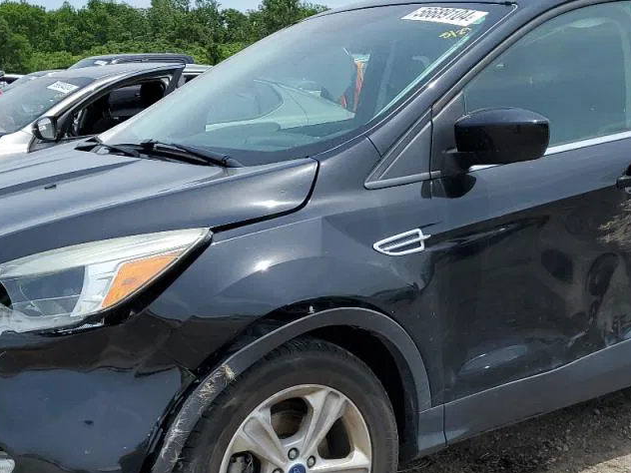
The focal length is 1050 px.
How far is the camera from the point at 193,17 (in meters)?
67.7

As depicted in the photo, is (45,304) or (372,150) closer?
(45,304)

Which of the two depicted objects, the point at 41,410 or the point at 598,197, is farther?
the point at 598,197

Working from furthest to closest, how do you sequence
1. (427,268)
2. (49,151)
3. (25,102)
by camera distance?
(25,102) → (49,151) → (427,268)

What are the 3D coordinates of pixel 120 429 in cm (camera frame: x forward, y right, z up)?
(268, -50, -50)

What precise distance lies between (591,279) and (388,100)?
0.94m

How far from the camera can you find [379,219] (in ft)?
10.2

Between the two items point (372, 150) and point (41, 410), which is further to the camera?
point (372, 150)

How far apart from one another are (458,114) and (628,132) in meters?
0.78

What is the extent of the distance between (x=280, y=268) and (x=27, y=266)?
2.19 ft

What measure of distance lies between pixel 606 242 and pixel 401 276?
891 millimetres

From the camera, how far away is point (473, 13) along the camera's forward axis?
367cm

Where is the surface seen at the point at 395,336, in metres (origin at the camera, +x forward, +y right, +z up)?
(3.09, 0.24, -0.30)

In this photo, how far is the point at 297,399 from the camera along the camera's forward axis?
2.99m

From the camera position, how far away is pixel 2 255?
2.77 metres

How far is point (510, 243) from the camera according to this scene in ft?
11.0

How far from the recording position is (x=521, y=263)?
133 inches

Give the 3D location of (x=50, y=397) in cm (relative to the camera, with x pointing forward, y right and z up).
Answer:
(265, -67, -41)

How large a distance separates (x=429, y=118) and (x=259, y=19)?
63694mm

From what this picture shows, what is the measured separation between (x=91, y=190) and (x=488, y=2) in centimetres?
156

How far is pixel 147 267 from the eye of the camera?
9.07 feet

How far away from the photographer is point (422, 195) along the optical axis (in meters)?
3.21

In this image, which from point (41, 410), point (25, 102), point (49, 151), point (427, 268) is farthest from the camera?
point (25, 102)
